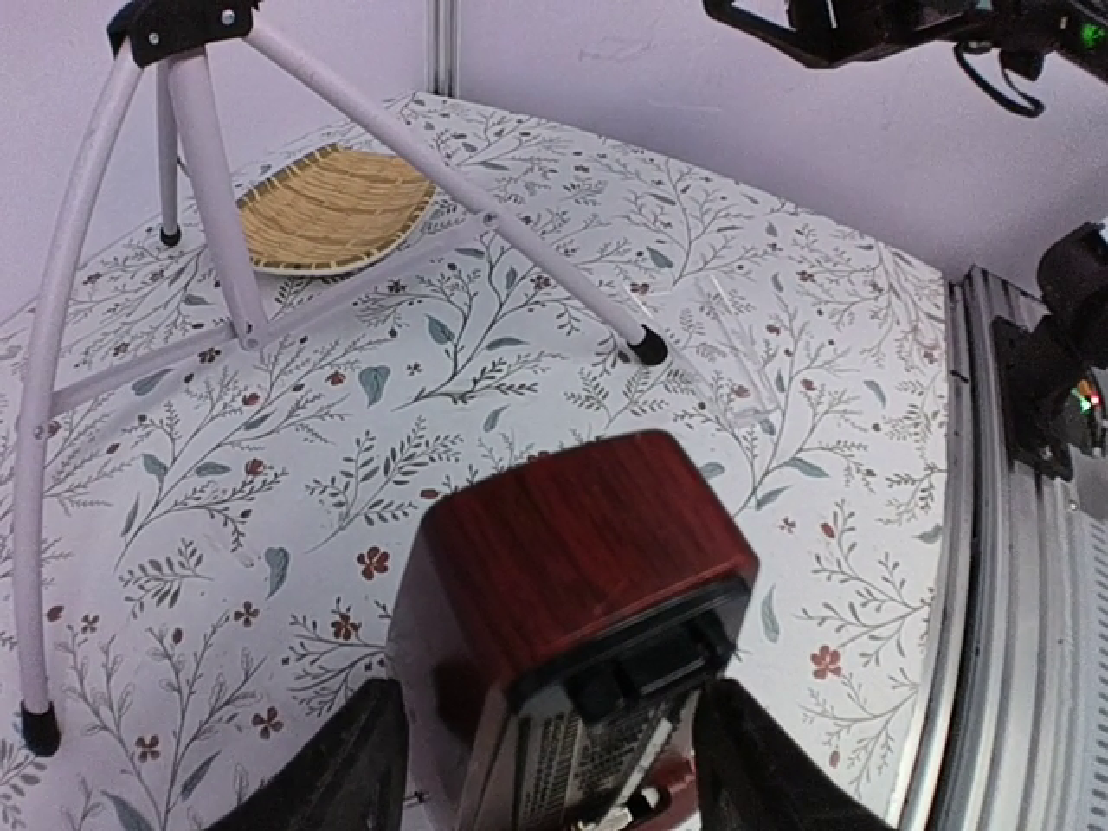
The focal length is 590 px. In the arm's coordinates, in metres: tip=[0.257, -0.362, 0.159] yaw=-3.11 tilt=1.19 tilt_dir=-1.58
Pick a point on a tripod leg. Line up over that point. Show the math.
Tripod leg: pixel (47, 307)
Going straight down, the gripper lands at: (551, 707)
Gap right in the picture ≈ -0.181 m
Gap up in the picture ≈ 0.108 m
Picture right, in the arm's axes = (cos(yaw), sin(yaw)) = (cos(-3.11), sin(-3.11)) = (-1.000, -0.032)
Picture up, in the arm's axes = (-sin(yaw), cos(yaw)) = (0.032, -1.000)
Move = gap right × picture right + gap up × picture up = -0.181 × (-1.000, -0.032) + 0.108 × (0.032, -1.000) = (0.184, -0.102) m
Goal = tip + move = (0.257, -0.362) + (0.184, -0.102) = (0.441, -0.464) m
Distance to move = √(0.184² + (-0.102)²) = 0.210 m
Already lined up (within 0.02 m)? 0.210 ≥ 0.02, so no
